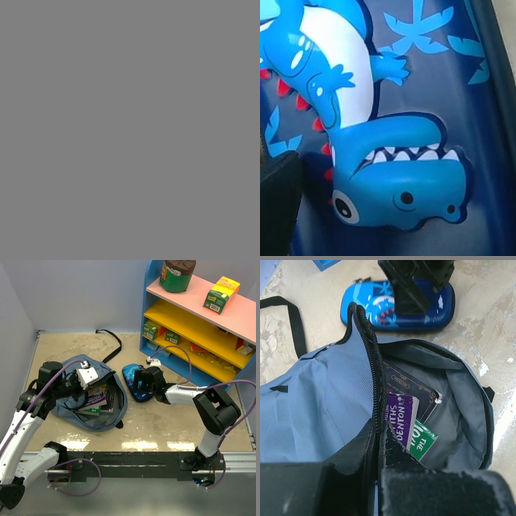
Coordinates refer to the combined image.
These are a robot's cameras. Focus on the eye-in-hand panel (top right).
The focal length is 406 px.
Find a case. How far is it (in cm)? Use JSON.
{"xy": [382, 94], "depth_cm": 13.7}
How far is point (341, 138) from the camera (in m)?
0.14
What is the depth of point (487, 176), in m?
0.13
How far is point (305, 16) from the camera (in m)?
0.15
